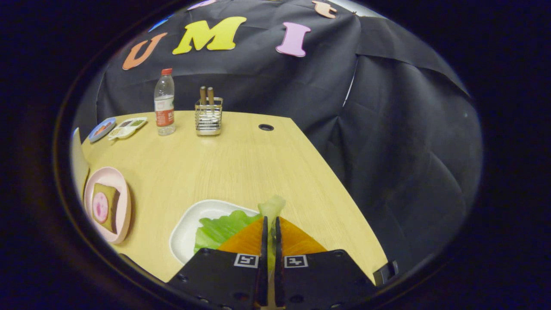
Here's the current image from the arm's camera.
distance from camera to the spot at pixel column 351, row 82? Use a full sentence. The spot at pixel column 351, row 82 lies at roughly 25.5 inches from the camera.
what is distance of the wooden table at column 241, row 164 to the camera
Use a full sentence. In this image, the depth of the wooden table at column 241, row 164 is roughly 11.9 inches.
